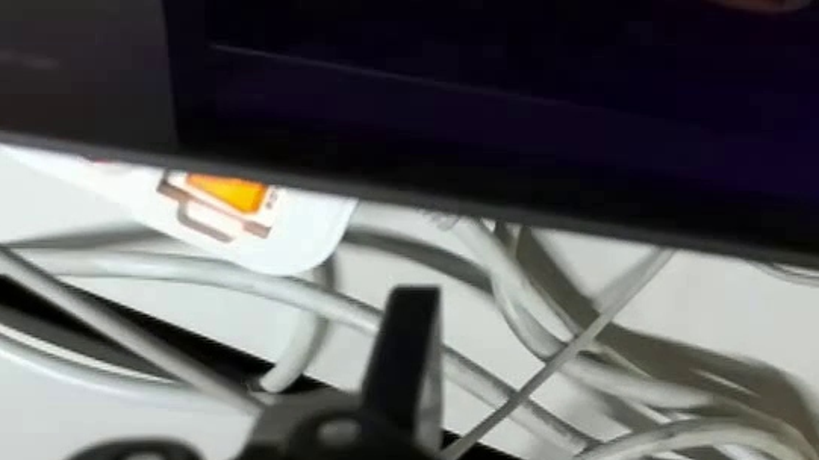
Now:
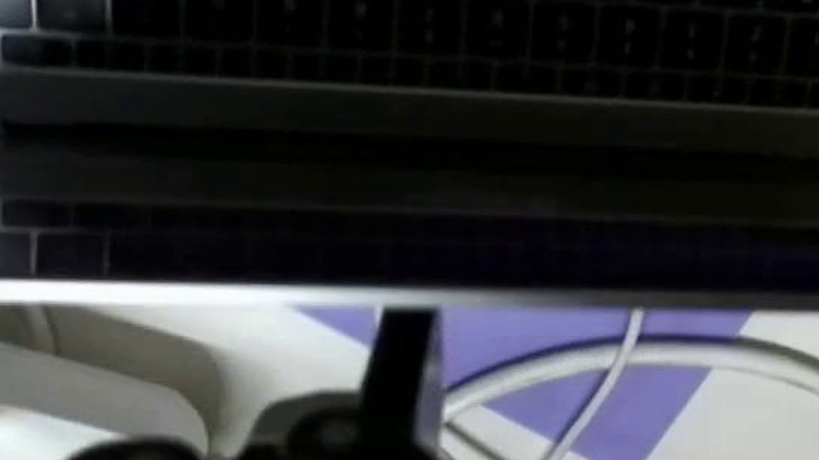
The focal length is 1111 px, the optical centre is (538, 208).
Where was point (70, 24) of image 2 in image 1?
out of view
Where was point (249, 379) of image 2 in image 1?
hidden
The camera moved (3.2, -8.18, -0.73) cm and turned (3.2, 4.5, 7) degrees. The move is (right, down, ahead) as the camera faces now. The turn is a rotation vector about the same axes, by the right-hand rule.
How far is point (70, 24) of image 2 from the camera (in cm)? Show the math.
In image 1: out of view, so can't triangulate
Estimated depth: about 29.8 cm
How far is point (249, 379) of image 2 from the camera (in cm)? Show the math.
In image 1: hidden, so can't triangulate
Estimated depth: about 34.8 cm
